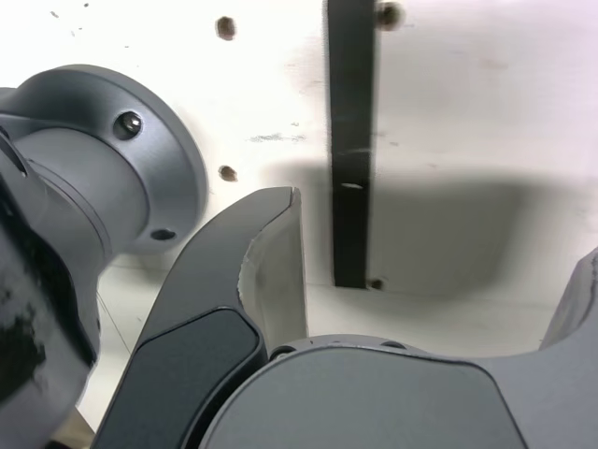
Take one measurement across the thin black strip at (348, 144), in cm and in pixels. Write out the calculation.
Real size ≈ 1.8 cm
Edges: (330, 144), (371, 144)
Apparent size = 371 − 330 = 41 px
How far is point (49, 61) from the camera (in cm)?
16.9
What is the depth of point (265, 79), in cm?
15.5
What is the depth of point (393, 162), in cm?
16.6
